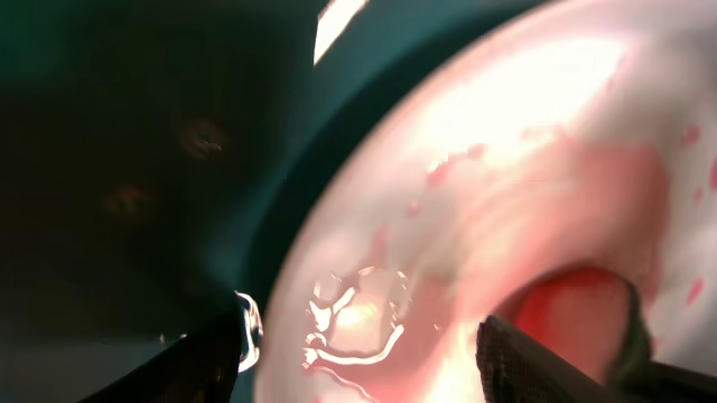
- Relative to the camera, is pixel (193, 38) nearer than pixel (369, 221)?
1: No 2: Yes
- 2: Yes
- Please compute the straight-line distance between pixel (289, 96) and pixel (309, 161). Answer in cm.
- 1.5 cm.
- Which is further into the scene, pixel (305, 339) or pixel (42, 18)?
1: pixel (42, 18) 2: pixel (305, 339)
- 2: pixel (305, 339)
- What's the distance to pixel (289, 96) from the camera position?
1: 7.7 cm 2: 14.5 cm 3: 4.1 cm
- 1: 7.7 cm
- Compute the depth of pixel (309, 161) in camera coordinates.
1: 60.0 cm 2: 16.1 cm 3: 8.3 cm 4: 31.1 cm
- 3: 8.3 cm
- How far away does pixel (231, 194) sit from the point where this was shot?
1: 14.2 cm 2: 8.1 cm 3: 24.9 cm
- 2: 8.1 cm
